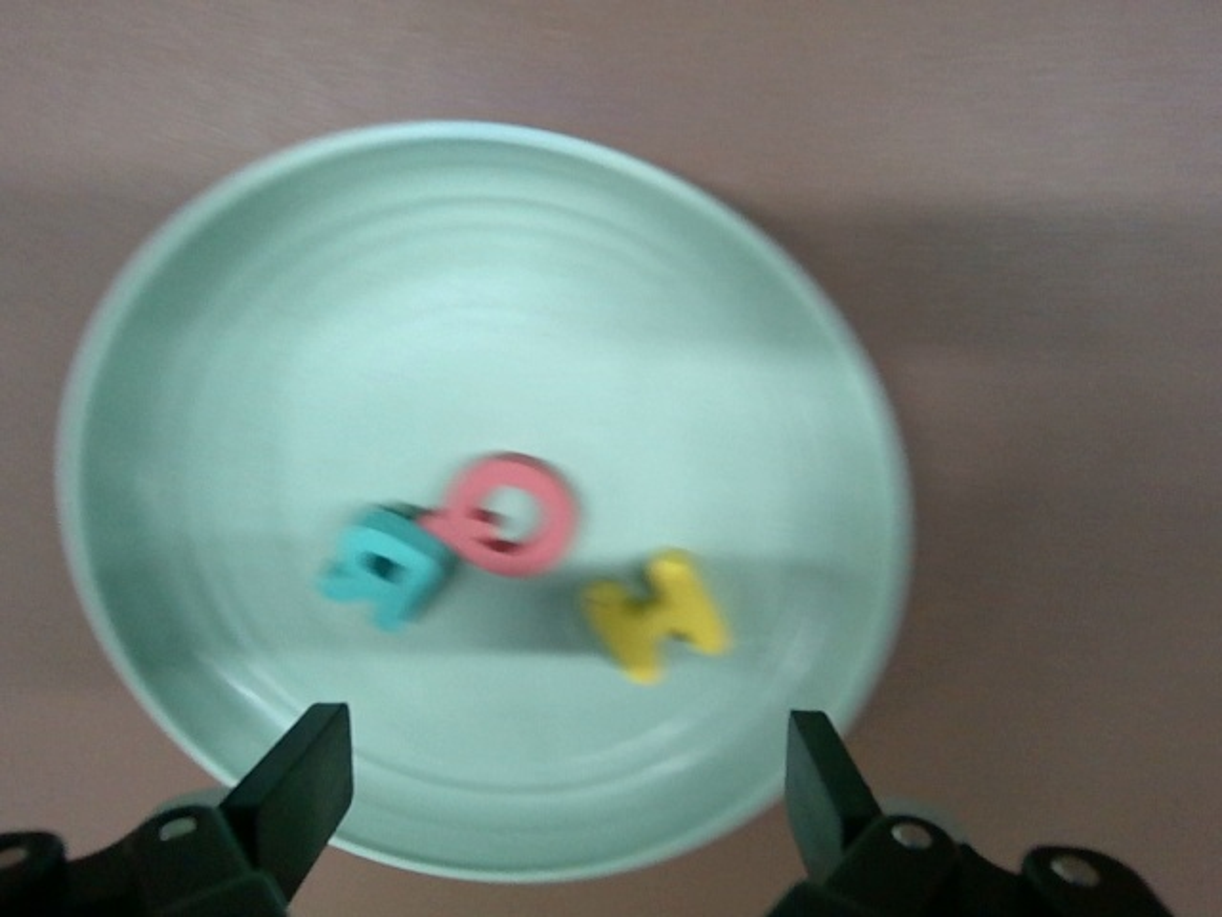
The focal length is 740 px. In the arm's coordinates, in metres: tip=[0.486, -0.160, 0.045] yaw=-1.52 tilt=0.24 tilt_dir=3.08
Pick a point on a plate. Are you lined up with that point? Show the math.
Plate: at (478, 289)
Spot straight below the gripper: (584, 633)
Gap right in the image ≈ -0.022 m
Gap up in the image ≈ 0.095 m
Image right, in the arm's axes = (cos(yaw), sin(yaw)) = (cos(-1.52), sin(-1.52)) = (0.051, -0.999)
Image up, in the arm's axes = (-sin(yaw), cos(yaw)) = (0.999, 0.051)
Move = gap right × image right + gap up × image up = -0.022 × (0.051, -0.999) + 0.095 × (0.999, 0.051) = (0.094, 0.027) m
Target = tip + move = (0.486, -0.160) + (0.094, 0.027) = (0.580, -0.133) m
Length of the move = √(0.094² + 0.027²) = 0.098 m
Lined up (within 0.02 m)? 0.098 ≥ 0.02, so no
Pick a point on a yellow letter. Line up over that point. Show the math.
Yellow letter: at (657, 616)
Spot straight below the gripper: (584, 633)
Gap right in the image ≈ 0.021 m
Gap up in the image ≈ 0.010 m
Image right, in the arm's axes = (cos(yaw), sin(yaw)) = (cos(-1.52), sin(-1.52)) = (0.051, -0.999)
Image up, in the arm's axes = (-sin(yaw), cos(yaw)) = (0.999, 0.051)
Move = gap right × image right + gap up × image up = 0.021 × (0.051, -0.999) + 0.010 × (0.999, 0.051) = (0.011, -0.020) m
Target = tip + move = (0.486, -0.160) + (0.011, -0.020) = (0.497, -0.180) m
Length of the move = √(0.011² + (-0.020)²) = 0.023 m
Already lined up (within 0.02 m)? 0.023 ≥ 0.02, so no
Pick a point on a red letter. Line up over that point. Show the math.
Red letter: at (506, 518)
Spot straight below the gripper: (584, 633)
Gap right in the image ≈ -0.019 m
Gap up in the image ≈ 0.036 m
Image right, in the arm's axes = (cos(yaw), sin(yaw)) = (cos(-1.52), sin(-1.52)) = (0.051, -0.999)
Image up, in the arm's axes = (-sin(yaw), cos(yaw)) = (0.999, 0.051)
Move = gap right × image right + gap up × image up = -0.019 × (0.051, -0.999) + 0.036 × (0.999, 0.051) = (0.035, 0.021) m
Target = tip + move = (0.486, -0.160) + (0.035, 0.021) = (0.521, -0.139) m
Length of the move = √(0.035² + 0.021²) = 0.041 m
Already lined up (within 0.02 m)? 0.041 ≥ 0.02, so no
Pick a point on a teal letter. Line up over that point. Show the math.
Teal letter: at (388, 566)
Spot straight below the gripper: (584, 633)
Gap right in the image ≈ -0.050 m
Gap up in the image ≈ 0.026 m
Image right, in the arm's axes = (cos(yaw), sin(yaw)) = (cos(-1.52), sin(-1.52)) = (0.051, -0.999)
Image up, in the arm's axes = (-sin(yaw), cos(yaw)) = (0.999, 0.051)
Move = gap right × image right + gap up × image up = -0.050 × (0.051, -0.999) + 0.026 × (0.999, 0.051) = (0.023, 0.051) m
Target = tip + move = (0.486, -0.160) + (0.023, 0.051) = (0.509, -0.109) m
Length of the move = √(0.023² + 0.051²) = 0.056 m
Already lined up (within 0.02 m)? 0.056 ≥ 0.02, so no
